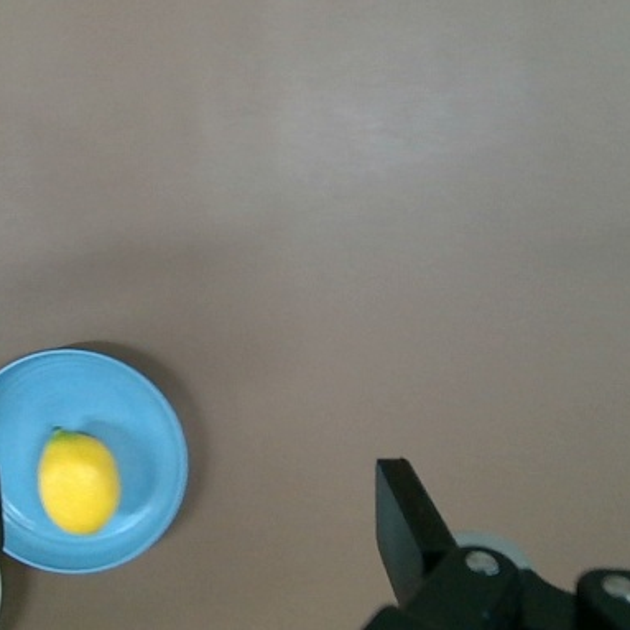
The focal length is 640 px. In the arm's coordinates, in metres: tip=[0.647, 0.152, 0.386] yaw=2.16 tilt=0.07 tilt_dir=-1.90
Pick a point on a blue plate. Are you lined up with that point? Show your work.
Blue plate: at (88, 392)
Where the gripper would land: (235, 278)
Gap right in the image ≈ -0.130 m
Gap up in the image ≈ -0.098 m
Image right, in the arm's axes = (cos(yaw), sin(yaw)) = (cos(2.16), sin(2.16)) = (-0.556, 0.831)
Image up, in the arm's axes = (-sin(yaw), cos(yaw)) = (-0.831, -0.556)
Move = gap right × image right + gap up × image up = -0.130 × (-0.556, 0.831) + (-0.098) × (-0.831, -0.556) = (0.154, -0.054) m
New position = tip + move = (0.647, 0.152) + (0.154, -0.054) = (0.801, 0.098) m
Distance to move = √(0.154² + (-0.054)²) = 0.163 m
Lined up (within 0.02 m)? 0.163 ≥ 0.02, so no
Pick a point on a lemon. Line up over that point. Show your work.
Lemon: at (76, 464)
Where the gripper would land: (235, 278)
Gap right in the image ≈ -0.128 m
Gap up in the image ≈ -0.142 m
Image right, in the arm's axes = (cos(yaw), sin(yaw)) = (cos(2.16), sin(2.16)) = (-0.556, 0.831)
Image up, in the arm's axes = (-sin(yaw), cos(yaw)) = (-0.831, -0.556)
Move = gap right × image right + gap up × image up = -0.128 × (-0.556, 0.831) + (-0.142) × (-0.831, -0.556) = (0.189, -0.027) m
New position = tip + move = (0.647, 0.152) + (0.189, -0.027) = (0.836, 0.125) m
Distance to move = √(0.189² + (-0.027)²) = 0.191 m
Lined up before the move (within 0.02 m)? 0.191 ≥ 0.02, so no
